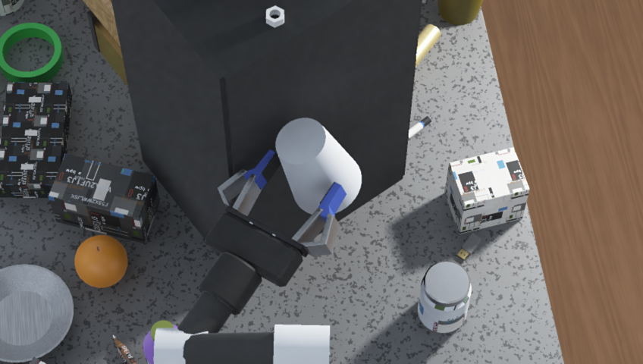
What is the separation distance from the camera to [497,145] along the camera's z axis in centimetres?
228.0

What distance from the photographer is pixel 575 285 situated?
3202 mm

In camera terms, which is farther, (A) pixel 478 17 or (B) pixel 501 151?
(A) pixel 478 17

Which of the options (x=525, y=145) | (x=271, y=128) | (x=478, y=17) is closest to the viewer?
(x=271, y=128)

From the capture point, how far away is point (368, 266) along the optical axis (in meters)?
2.19

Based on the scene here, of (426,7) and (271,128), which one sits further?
(426,7)

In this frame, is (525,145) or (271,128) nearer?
(271,128)

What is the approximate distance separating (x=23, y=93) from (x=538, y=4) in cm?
156.6

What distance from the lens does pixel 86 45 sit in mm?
2359

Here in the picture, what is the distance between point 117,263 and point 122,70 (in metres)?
0.26

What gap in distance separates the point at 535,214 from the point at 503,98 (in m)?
0.28

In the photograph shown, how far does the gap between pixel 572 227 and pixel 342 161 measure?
58.82 inches

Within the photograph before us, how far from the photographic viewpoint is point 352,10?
1782mm

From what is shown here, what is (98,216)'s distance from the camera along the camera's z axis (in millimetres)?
2166

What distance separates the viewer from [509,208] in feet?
7.16

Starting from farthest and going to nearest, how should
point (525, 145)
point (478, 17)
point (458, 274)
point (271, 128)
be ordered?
1. point (525, 145)
2. point (478, 17)
3. point (458, 274)
4. point (271, 128)

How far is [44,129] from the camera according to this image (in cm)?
224.6

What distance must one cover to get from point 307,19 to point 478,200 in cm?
49.0

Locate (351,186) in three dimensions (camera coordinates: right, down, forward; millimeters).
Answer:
(35, 6, 1883)

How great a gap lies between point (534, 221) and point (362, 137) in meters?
1.28

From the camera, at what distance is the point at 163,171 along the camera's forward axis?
2.19m

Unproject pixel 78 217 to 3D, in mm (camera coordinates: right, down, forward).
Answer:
(-332, 48, 2185)

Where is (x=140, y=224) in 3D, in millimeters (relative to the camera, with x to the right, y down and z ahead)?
(-244, 57, 2153)
